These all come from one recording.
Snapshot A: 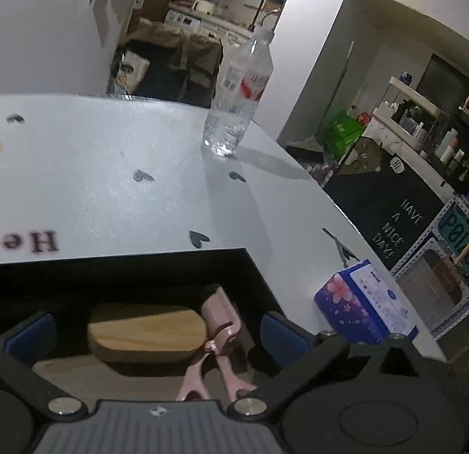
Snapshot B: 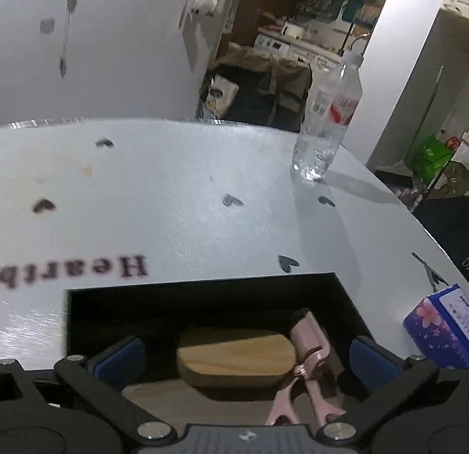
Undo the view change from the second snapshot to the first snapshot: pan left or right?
Left.
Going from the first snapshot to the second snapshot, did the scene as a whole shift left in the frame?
No.
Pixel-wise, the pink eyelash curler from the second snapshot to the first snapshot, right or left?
Left.
